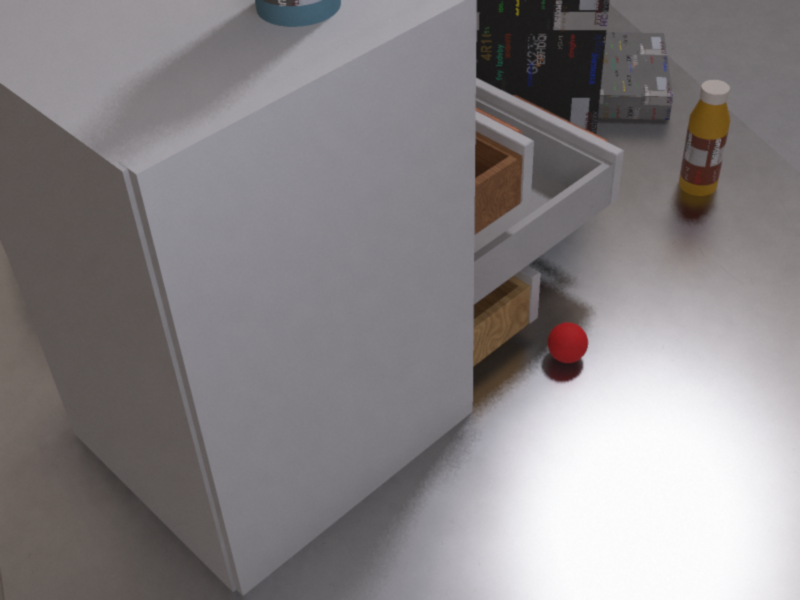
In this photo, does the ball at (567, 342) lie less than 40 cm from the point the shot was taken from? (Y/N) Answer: N.
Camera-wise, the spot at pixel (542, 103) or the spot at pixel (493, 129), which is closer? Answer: spot at pixel (493, 129)
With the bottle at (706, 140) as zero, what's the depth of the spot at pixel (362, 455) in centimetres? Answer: -28.1
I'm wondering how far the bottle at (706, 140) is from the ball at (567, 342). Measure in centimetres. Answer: 32.4
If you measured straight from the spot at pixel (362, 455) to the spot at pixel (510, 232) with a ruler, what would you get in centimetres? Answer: 24.3
